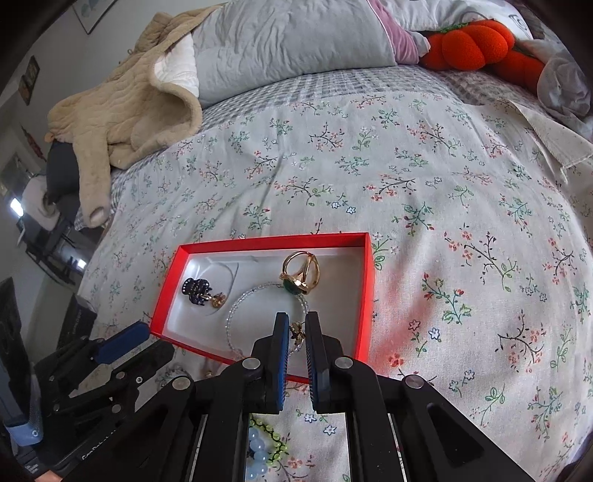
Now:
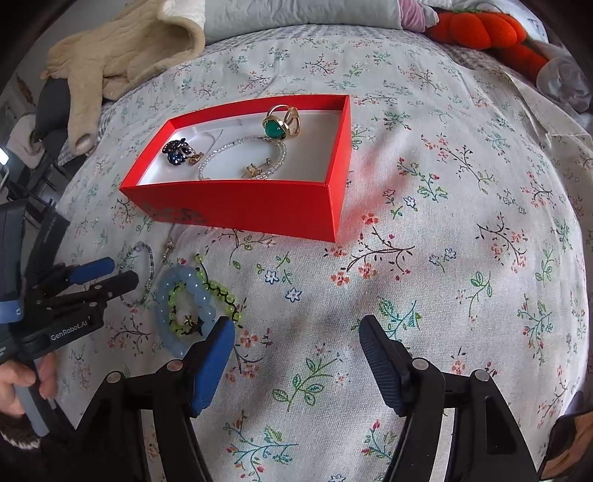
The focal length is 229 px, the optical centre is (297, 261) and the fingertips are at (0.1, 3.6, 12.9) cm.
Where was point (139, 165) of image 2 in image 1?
[162, 302]
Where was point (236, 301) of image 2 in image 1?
[281, 435]
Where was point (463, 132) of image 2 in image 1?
[485, 213]
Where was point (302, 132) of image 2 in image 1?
[323, 277]
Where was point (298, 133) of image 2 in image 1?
[319, 281]
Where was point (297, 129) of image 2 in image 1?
[316, 280]
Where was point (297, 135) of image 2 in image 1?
[317, 283]
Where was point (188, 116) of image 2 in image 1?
[199, 245]
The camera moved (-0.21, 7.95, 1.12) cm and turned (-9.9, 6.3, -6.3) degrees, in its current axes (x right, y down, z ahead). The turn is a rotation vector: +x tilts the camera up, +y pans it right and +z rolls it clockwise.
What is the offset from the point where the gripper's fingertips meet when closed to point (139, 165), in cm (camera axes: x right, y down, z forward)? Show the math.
Same point in image 1: (162, 302)
Lens distortion: too large to triangulate
Depth ≈ 15.8 cm
Right of the camera ≈ -14.4 cm
Down from the camera ≈ -8.7 cm
From the fingertips = (right, down, depth) - fingertips = (-14.4, -8.7, 15.8) - (0.1, 3.6, 12.9) = (-14.5, -12.3, 2.9) cm
Between the fingers? no
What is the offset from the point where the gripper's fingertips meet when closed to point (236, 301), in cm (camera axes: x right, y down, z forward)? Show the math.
Same point in image 1: (281, 435)
Lens distortion: too large to triangulate
Depth ≈ 14.7 cm
Right of the camera ≈ -4.1 cm
Down from the camera ≈ 2.7 cm
From the fingertips = (right, down, depth) - fingertips = (-4.1, 2.7, 14.7) - (0.1, 3.6, 12.9) = (-4.2, -0.9, 1.8) cm
Between the fingers? no
